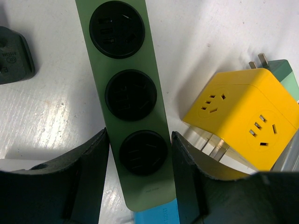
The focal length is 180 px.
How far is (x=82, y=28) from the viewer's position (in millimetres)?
120

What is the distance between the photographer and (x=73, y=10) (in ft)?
0.456

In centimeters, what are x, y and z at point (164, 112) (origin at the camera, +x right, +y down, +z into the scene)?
(1.2, 0.0, 13.9)

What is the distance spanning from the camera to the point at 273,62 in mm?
178

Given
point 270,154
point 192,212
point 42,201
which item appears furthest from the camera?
point 270,154

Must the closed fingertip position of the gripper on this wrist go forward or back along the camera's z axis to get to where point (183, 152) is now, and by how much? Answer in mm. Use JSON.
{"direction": "back", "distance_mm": 48}

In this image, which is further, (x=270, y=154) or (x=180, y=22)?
(x=180, y=22)

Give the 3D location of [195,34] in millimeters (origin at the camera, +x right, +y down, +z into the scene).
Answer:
(43, -72, 168)

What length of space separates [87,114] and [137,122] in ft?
0.153

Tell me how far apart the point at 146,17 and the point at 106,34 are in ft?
0.103

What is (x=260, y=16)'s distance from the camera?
0.183 m

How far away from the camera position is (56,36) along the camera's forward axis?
0.454ft

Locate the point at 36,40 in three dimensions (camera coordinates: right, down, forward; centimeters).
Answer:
(-8.4, -5.4, 13.5)

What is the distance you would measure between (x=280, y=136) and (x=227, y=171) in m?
0.092

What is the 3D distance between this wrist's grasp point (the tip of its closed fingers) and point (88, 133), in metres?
0.045

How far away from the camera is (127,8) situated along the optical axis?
0.396 feet

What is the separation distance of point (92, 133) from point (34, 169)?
83 mm

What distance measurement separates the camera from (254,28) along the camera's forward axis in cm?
18.3

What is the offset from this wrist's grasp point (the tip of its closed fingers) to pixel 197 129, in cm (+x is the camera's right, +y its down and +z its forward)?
(4.9, -0.3, 1.0)

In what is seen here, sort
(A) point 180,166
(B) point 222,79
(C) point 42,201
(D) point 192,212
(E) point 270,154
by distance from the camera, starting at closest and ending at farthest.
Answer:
1. (C) point 42,201
2. (D) point 192,212
3. (A) point 180,166
4. (E) point 270,154
5. (B) point 222,79

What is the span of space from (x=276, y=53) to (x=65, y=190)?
231 mm

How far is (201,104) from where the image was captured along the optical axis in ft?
0.528

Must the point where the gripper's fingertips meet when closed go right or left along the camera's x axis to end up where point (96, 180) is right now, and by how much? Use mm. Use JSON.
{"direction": "left", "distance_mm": 25}

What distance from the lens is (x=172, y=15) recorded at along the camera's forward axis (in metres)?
0.160

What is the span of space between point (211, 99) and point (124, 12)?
0.309 feet

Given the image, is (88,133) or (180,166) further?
(88,133)

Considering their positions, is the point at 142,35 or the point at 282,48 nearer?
the point at 142,35
